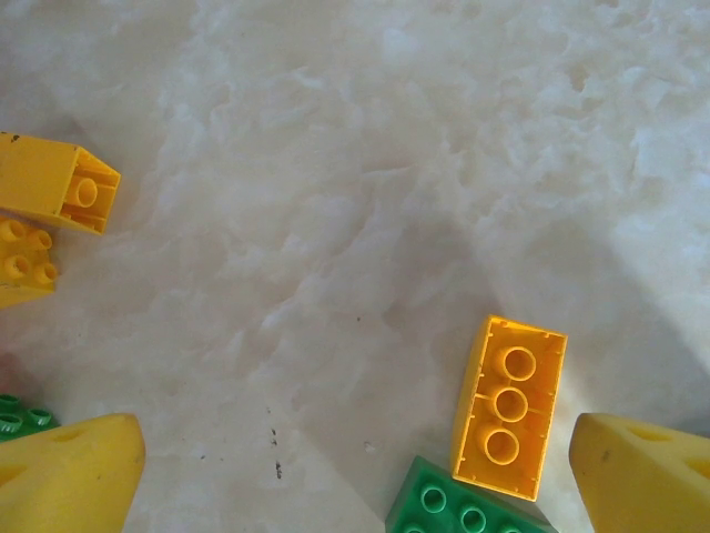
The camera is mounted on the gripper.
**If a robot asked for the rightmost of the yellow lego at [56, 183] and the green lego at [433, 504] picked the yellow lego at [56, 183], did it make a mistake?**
Yes

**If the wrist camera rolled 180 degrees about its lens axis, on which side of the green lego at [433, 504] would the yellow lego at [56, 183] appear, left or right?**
Right

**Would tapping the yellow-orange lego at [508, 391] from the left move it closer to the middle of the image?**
No

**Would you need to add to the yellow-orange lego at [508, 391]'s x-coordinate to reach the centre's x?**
No

